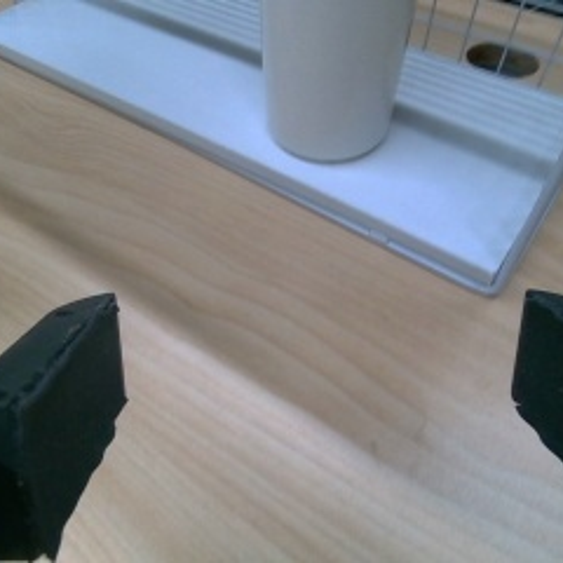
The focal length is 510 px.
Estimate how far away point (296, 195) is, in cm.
26.3
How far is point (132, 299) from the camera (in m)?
0.230
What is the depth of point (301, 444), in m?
0.189
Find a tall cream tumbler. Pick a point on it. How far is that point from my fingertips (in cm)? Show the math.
Where the fingertips would meet: at (316, 310), depth ~ 11.2 cm
Tall cream tumbler: at (334, 41), depth ~ 20.6 cm
Forward = object depth - fingertip depth = 20.6 - 11.2 = 9.4 cm
Right of the fingertips ~ 1.5 cm
Down from the fingertips ~ -10.4 cm
Distance = sqrt(forward**2 + right**2 + down**2) = sqrt(9.4**2 + 1.5**2 + (-10.4)**2) = 14.1 cm
